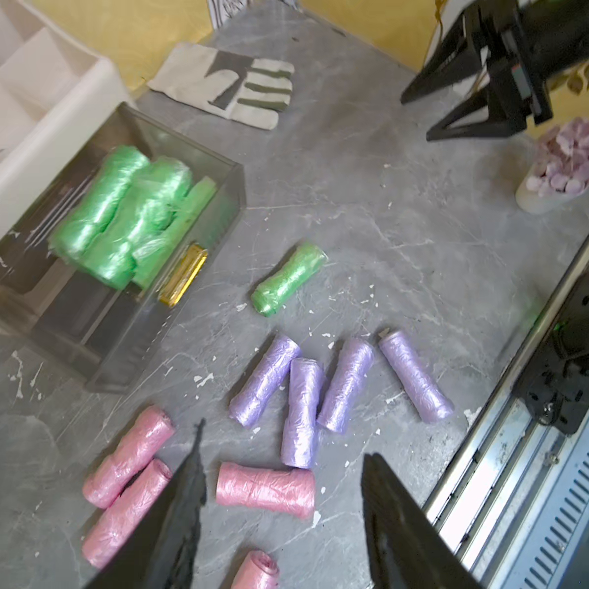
(1) Suppose this picture is shown in a mirrored, selfie-style preview. Does the green roll seen at column 270, row 295 appear on the right or left side of the pink roll seen at column 152, row 430?
Solution: Left.
(2) Which half of the photo could be discarded by mistake without losing the lilac roll seen at column 434, row 406, left or right?
Solution: Left.
(3) Imagine arms parked at each side of the frame. Which arm, right or left, would need to stretch less to reach the pink roll seen at column 152, row 430?
Solution: Left.
(4) To slide the lilac roll seen at column 434, row 406 toward the centre of the photo, which side of it should you push on, right or left?
Solution: Right.
(5) Which is safer from a crop that removes the bottom part of the photo, the green roll seen at column 270, row 295 or the pink roll seen at column 152, row 430?
Solution: The green roll.
